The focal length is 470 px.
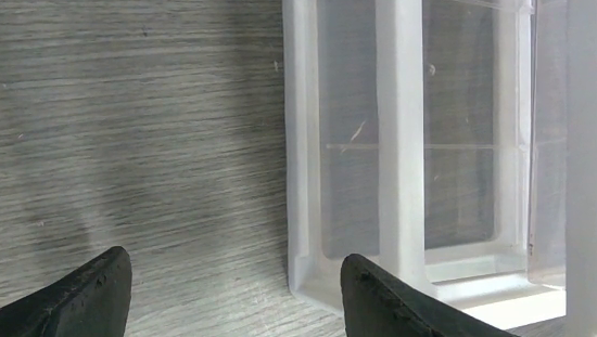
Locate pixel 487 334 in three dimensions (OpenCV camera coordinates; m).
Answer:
(0.033, 0.029, 0.085)

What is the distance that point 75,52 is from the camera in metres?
0.180

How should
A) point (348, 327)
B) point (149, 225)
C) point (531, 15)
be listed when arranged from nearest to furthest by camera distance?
1. point (348, 327)
2. point (149, 225)
3. point (531, 15)

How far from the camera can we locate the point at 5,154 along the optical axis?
0.543 feet

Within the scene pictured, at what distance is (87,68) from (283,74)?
0.292 feet

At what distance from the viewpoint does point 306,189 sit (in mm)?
206

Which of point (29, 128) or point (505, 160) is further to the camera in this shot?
point (505, 160)

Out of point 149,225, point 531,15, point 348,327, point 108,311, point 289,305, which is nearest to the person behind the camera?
point 108,311

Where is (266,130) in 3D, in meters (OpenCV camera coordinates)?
(-0.016, -0.018, 0.223)

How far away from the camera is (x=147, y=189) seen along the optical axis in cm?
19.3

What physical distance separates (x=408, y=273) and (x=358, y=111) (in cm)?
9.2

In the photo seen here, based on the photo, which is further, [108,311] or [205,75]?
[205,75]

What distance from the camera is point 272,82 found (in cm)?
22.5

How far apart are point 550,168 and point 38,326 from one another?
0.261m

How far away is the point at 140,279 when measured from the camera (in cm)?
19.0

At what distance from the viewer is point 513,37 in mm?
284

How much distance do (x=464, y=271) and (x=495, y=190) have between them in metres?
0.056

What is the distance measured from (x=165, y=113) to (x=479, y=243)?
0.597 ft

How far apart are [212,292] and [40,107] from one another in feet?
0.347

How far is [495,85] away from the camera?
0.958ft

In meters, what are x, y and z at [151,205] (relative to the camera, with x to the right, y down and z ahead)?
(-0.063, 0.016, 0.193)

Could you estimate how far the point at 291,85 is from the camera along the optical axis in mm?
217

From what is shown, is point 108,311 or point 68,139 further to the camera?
point 68,139
